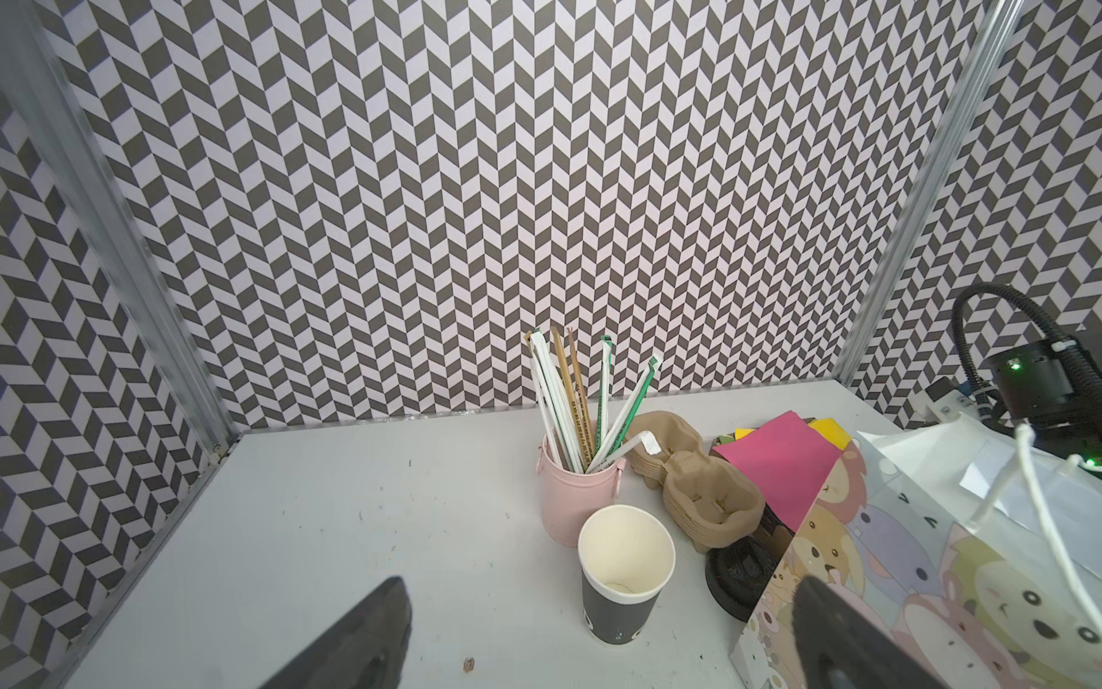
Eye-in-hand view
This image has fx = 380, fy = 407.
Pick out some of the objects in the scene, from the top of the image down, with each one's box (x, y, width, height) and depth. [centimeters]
1. pink napkin: [714, 411, 127, 120], 54.4 cm
2. pink bucket: [536, 438, 90, 109], 43.7 cm
3. animal print paper bag: [731, 442, 371, 247], 19.1 cm
4. paper cup: [578, 505, 98, 139], 39.4 cm

